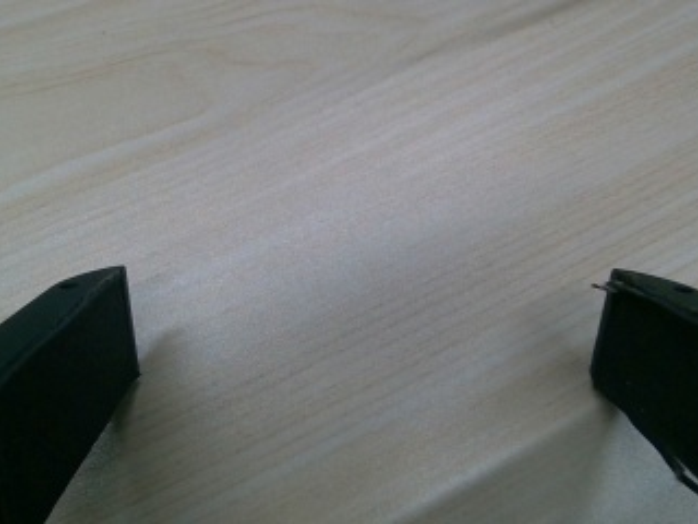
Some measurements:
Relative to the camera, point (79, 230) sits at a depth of 4.5 in.
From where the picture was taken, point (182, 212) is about 4.6 in away.
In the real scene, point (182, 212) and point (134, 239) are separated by 0.5 in, point to point.
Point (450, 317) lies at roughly 4.3 in from the camera.
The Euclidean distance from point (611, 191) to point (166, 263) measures 4.5 in.
